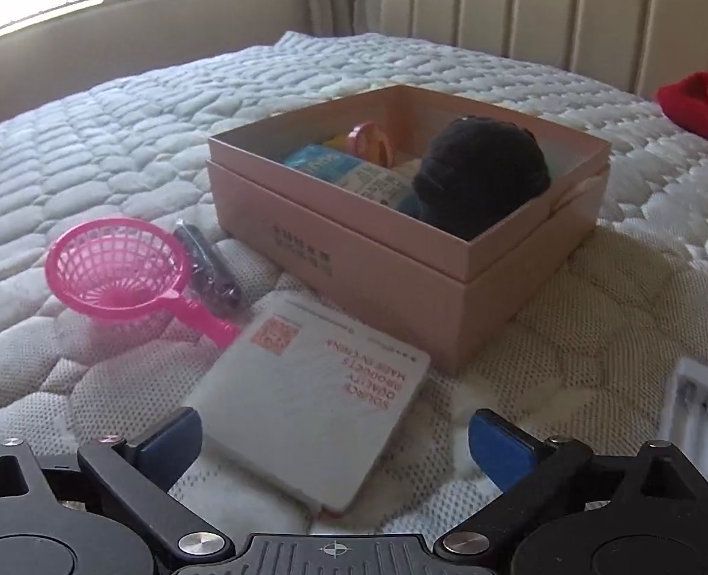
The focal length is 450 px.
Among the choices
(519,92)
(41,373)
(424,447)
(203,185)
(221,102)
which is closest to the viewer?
(424,447)

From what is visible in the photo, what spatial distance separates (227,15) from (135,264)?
79.60 inches

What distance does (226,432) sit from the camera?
15.9cm

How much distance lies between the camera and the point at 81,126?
598 millimetres

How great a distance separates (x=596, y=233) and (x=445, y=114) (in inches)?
6.10

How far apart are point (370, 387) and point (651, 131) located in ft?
2.10

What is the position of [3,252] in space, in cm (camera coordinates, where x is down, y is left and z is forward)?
(-3.3, 29.5, 29.4)

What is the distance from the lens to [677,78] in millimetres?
712

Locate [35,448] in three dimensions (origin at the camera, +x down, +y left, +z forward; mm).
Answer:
(71, 142, 155)

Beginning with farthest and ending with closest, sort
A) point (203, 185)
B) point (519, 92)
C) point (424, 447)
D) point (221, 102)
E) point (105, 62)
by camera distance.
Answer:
point (105, 62)
point (519, 92)
point (221, 102)
point (203, 185)
point (424, 447)

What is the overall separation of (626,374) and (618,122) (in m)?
0.56

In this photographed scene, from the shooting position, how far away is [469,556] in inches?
2.26

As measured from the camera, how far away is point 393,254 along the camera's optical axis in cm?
18.3

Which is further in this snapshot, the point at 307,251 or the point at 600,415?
the point at 307,251

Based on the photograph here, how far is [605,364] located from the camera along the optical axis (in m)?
0.19

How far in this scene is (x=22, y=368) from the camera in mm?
192

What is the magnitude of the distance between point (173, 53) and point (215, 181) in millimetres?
1863

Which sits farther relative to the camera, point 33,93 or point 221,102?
point 33,93

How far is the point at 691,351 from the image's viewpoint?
0.647 feet

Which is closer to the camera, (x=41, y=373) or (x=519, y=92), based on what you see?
(x=41, y=373)

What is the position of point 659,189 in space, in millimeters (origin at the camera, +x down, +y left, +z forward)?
(-99, -301, 360)

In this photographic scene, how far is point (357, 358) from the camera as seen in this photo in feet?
0.61

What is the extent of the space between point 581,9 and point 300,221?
1.05 meters
